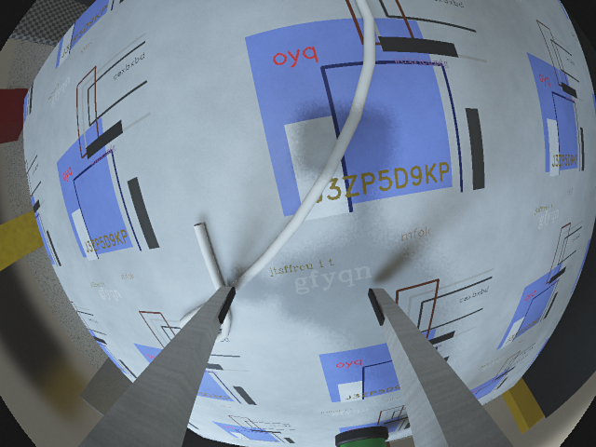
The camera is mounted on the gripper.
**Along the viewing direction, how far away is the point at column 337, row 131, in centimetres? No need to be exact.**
10 cm

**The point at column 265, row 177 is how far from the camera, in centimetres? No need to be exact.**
10 cm

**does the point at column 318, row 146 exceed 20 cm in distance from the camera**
nope

